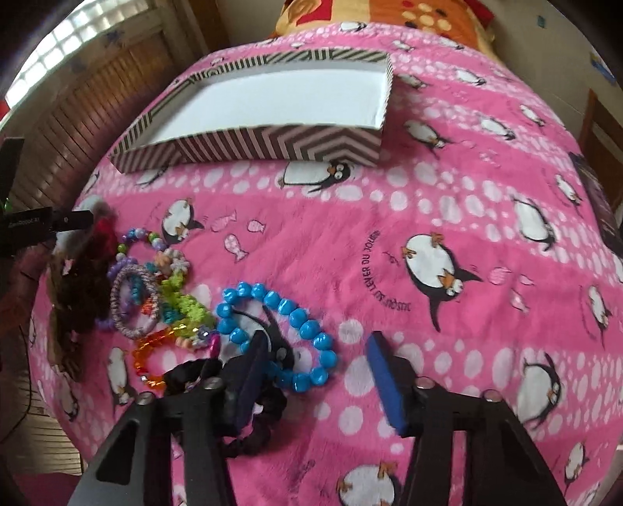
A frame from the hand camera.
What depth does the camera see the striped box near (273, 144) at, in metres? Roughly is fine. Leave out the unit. 0.16
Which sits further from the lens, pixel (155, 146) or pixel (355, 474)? pixel (155, 146)
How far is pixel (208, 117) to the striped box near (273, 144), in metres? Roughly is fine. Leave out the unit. 0.16
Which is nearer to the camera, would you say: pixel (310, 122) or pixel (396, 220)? pixel (396, 220)
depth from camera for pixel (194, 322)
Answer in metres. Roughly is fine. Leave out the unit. 0.12
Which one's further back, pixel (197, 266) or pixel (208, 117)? pixel (208, 117)
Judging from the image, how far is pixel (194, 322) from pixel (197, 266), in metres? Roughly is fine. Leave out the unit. 0.04
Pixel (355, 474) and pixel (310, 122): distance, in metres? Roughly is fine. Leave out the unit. 0.27
